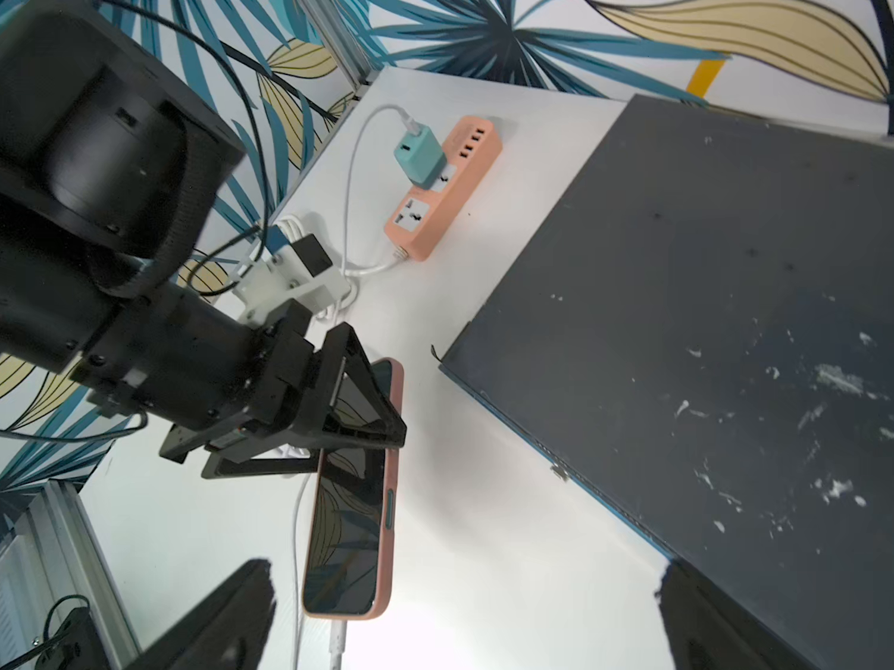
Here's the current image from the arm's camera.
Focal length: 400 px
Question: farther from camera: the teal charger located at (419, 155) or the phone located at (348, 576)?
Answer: The teal charger, it's more distant.

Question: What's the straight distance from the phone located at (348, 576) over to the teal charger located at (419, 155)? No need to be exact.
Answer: Roughly 35 centimeters.

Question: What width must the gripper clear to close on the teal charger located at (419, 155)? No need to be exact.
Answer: 5 centimeters

